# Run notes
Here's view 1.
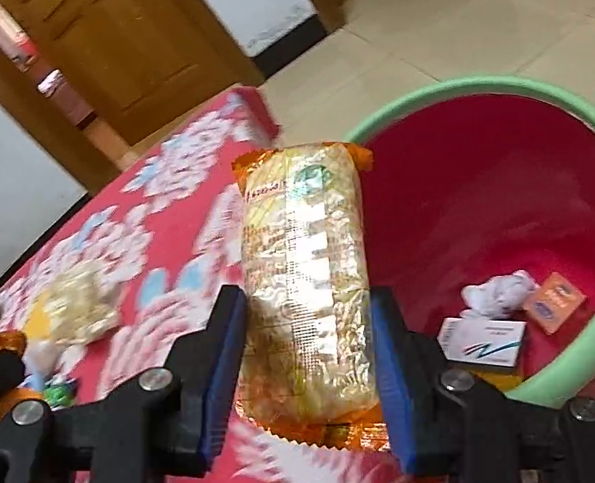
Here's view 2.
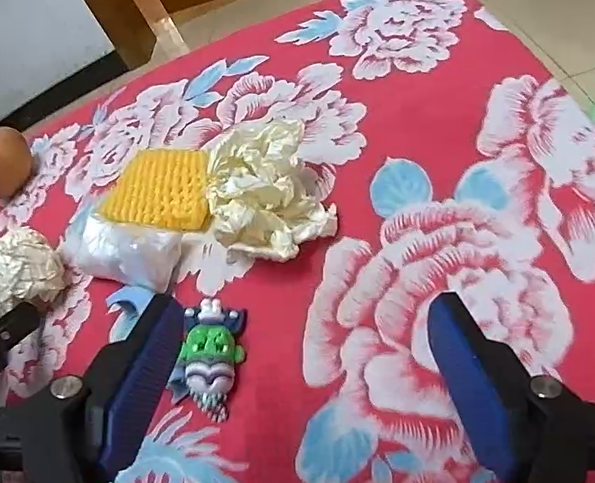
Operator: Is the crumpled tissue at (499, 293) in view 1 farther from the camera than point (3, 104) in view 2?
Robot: nope
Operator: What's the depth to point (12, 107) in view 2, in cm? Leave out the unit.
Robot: 176.1
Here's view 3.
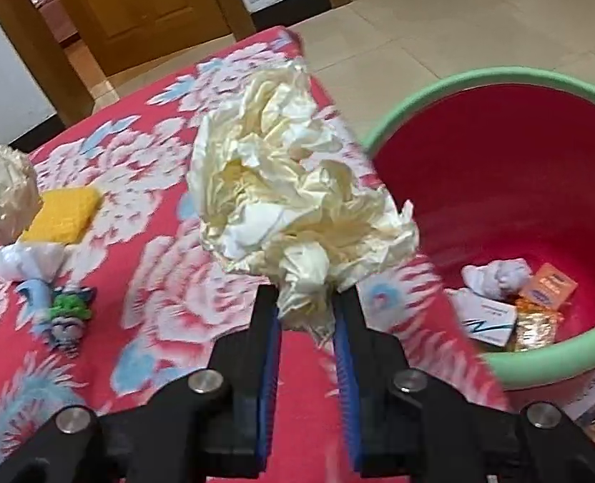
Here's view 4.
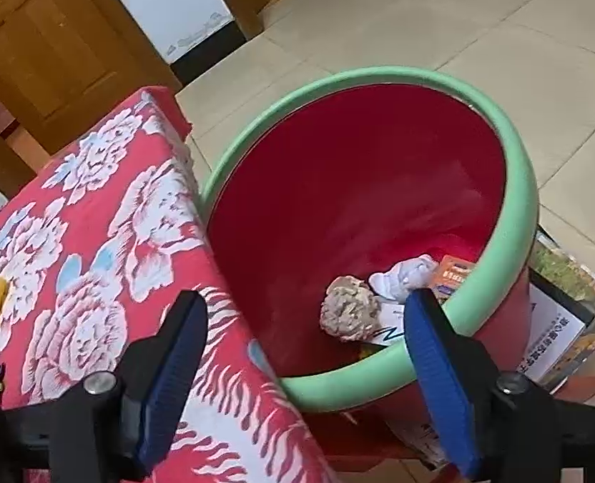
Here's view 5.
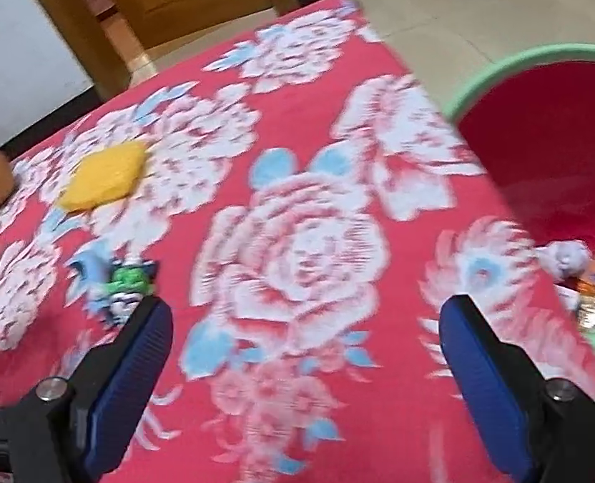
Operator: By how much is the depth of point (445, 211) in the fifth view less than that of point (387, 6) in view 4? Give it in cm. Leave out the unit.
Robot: 125.1
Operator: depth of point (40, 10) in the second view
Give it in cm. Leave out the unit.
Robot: 142.2
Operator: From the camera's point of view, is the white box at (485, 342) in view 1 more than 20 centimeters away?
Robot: yep
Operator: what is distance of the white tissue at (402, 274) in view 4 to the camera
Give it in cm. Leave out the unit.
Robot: 44.4
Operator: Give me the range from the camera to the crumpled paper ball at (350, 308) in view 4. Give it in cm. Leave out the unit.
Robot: 42.3
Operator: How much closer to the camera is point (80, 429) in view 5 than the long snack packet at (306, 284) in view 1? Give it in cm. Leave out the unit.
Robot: 5.1
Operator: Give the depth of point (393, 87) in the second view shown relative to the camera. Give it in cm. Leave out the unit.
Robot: 25.9
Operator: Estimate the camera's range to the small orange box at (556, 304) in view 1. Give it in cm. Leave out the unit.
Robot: 35.3
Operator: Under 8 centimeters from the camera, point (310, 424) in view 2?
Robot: nope
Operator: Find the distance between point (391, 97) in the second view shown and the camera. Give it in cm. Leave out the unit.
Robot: 25.4
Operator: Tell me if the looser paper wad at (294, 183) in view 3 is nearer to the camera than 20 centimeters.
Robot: yep
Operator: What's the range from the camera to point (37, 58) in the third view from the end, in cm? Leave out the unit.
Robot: 152.9
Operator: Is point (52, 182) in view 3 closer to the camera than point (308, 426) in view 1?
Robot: nope
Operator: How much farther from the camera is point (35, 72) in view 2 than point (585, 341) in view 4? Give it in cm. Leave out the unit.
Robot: 129.1
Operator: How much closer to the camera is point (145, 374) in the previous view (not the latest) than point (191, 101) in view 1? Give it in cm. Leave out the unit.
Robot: 199.8
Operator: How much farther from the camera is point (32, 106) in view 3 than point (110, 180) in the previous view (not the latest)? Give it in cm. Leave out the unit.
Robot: 129.3
